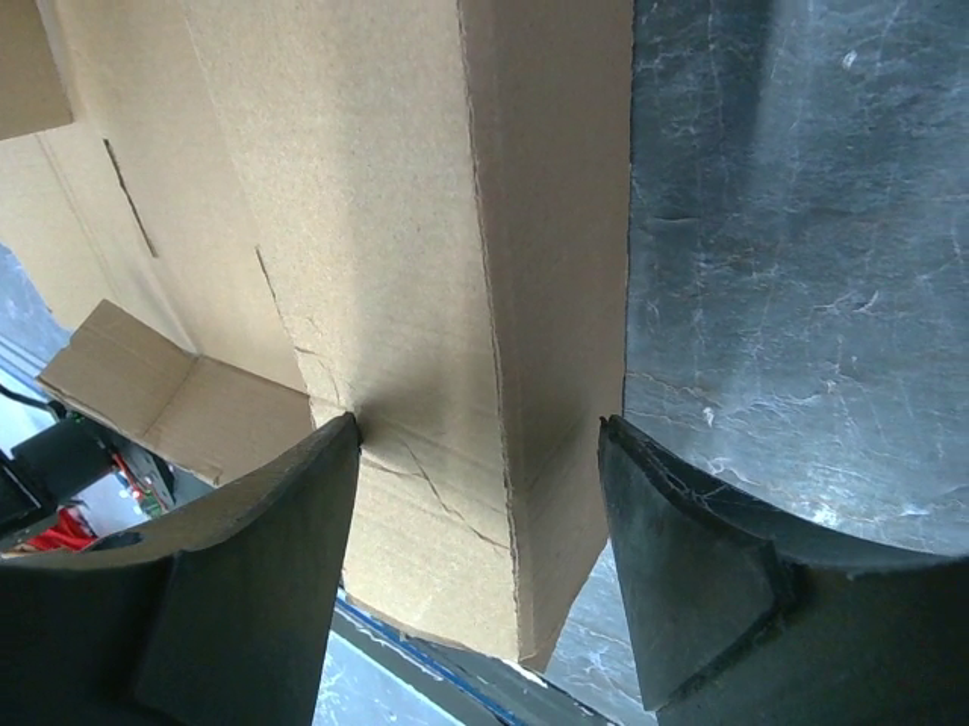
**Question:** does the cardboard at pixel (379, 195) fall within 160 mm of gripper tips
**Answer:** yes

